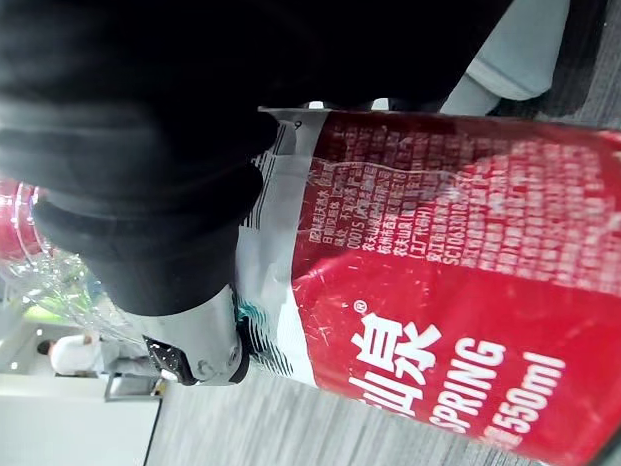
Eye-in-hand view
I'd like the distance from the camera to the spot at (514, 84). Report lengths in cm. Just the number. 45.2
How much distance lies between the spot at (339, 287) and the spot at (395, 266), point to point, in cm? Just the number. 1.3
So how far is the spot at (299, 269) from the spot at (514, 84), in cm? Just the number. 53.6
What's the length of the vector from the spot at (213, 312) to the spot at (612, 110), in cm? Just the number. 67.2
